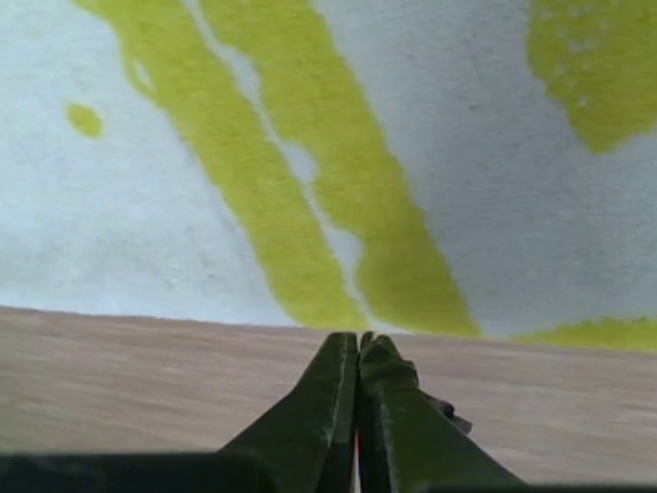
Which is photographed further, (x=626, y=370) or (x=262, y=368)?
(x=262, y=368)

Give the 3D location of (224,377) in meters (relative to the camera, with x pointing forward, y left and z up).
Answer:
(0.244, 0.035, -0.045)

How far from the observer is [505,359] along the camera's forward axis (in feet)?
0.564

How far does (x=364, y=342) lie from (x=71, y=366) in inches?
8.06

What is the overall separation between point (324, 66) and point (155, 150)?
61 millimetres

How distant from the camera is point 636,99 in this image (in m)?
0.114

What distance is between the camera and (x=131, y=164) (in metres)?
0.189

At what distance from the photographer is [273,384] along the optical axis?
23.3 centimetres

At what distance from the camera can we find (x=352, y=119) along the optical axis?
0.465 feet

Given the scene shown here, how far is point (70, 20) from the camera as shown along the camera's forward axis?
0.165m

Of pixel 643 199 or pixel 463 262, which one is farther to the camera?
pixel 463 262

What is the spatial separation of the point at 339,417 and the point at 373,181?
68mm

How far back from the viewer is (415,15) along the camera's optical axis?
0.124m

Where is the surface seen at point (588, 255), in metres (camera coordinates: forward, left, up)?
(0.139, -0.052, -0.002)

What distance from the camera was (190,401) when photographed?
0.270 meters

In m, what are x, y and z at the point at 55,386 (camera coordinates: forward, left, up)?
(0.324, 0.122, -0.063)

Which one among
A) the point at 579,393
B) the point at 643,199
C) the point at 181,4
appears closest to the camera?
the point at 643,199

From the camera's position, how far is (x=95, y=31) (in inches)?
6.45

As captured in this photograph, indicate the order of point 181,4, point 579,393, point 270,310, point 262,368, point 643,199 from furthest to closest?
1. point 262,368
2. point 270,310
3. point 579,393
4. point 181,4
5. point 643,199

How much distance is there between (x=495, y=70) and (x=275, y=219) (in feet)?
0.228

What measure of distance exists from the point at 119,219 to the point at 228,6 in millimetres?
85

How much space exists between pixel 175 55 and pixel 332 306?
0.236 ft
